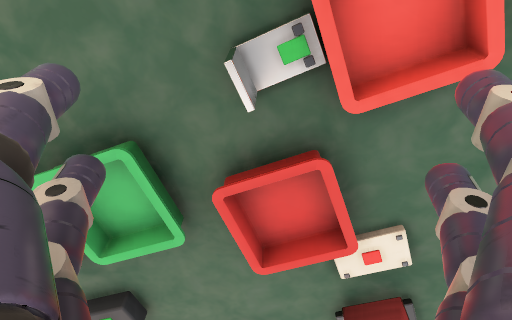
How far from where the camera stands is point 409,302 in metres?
0.509

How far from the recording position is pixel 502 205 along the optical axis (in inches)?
3.51

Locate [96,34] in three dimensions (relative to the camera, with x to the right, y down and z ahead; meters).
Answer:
(-0.157, -0.124, 0.329)

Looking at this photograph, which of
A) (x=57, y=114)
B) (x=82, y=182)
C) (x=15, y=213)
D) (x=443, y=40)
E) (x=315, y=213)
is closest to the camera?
(x=15, y=213)

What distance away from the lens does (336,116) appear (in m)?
0.363

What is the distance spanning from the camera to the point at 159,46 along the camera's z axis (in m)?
0.332

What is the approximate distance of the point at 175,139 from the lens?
38.7 centimetres

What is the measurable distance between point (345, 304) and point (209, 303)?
219 millimetres

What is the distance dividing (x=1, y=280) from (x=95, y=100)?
1.122ft

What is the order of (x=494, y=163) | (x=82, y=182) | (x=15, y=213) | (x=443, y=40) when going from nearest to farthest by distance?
1. (x=15, y=213)
2. (x=494, y=163)
3. (x=82, y=182)
4. (x=443, y=40)

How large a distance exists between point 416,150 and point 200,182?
259 millimetres

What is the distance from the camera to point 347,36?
0.317 meters

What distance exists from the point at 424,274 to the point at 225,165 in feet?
1.104

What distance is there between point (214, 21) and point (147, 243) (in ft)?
0.929

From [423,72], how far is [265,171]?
0.188m

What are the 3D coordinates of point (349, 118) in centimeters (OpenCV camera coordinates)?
(10.2, -4.5, 36.4)

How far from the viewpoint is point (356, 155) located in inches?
15.26

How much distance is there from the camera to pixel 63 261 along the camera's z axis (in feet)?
0.453

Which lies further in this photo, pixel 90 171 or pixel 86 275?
pixel 86 275

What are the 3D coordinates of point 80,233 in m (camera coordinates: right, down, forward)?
(-0.087, 0.036, 0.166)

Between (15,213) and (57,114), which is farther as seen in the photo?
(57,114)

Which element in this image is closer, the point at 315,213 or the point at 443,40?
the point at 443,40

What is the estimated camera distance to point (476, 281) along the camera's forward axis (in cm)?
7.3
